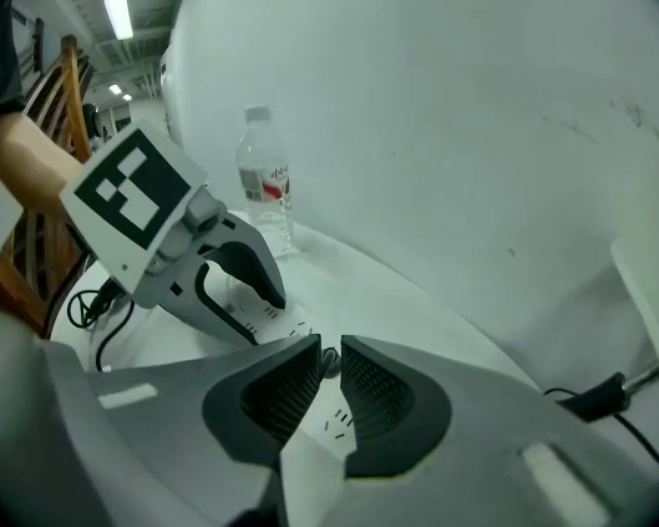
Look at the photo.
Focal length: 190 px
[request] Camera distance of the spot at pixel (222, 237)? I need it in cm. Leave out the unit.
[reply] 14.9
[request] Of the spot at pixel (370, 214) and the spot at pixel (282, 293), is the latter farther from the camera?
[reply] Nope.
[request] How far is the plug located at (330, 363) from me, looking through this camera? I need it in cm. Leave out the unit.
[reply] 17.2
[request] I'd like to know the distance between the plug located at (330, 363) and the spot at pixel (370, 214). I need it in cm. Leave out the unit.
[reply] 21.7
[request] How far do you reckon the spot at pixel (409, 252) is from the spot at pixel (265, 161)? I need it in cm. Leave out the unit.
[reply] 23.4
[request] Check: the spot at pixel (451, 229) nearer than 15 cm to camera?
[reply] Nope.
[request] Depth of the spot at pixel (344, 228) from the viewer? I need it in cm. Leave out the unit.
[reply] 34.6
